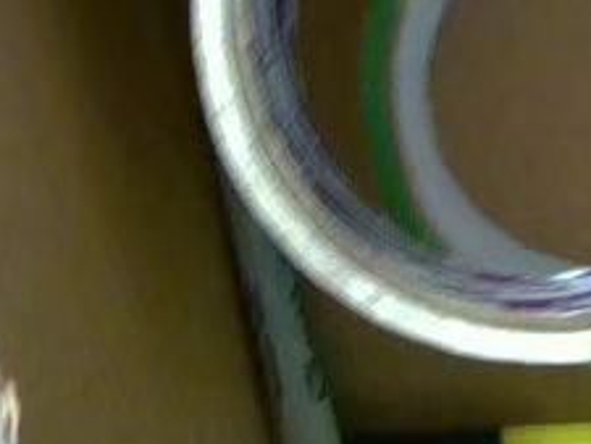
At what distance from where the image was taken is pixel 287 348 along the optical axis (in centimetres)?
17.7

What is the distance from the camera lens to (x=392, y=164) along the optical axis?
133mm

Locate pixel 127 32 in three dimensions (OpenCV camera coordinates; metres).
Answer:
(-0.031, -0.035, 0.160)

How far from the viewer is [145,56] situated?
166 millimetres

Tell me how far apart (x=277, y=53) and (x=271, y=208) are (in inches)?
0.92

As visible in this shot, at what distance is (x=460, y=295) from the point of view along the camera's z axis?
0.114m

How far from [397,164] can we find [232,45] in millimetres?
34

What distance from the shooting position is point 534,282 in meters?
0.120

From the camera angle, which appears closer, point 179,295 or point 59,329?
point 59,329

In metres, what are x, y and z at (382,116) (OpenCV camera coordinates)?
(0.014, -0.016, 0.133)

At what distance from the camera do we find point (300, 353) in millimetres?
178

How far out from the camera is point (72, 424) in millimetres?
111

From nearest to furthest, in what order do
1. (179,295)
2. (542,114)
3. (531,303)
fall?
(531,303) → (179,295) → (542,114)

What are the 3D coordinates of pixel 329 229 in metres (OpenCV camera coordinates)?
(0.005, 0.001, 0.115)

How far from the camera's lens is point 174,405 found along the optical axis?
14.1cm

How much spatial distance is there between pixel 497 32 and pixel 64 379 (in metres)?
0.113

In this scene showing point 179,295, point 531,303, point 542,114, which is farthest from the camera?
point 542,114

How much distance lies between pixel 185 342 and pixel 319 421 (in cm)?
4.0

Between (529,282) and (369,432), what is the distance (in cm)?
8.2

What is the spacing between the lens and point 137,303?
137mm

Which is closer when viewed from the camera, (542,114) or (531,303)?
(531,303)

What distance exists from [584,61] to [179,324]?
0.097 meters
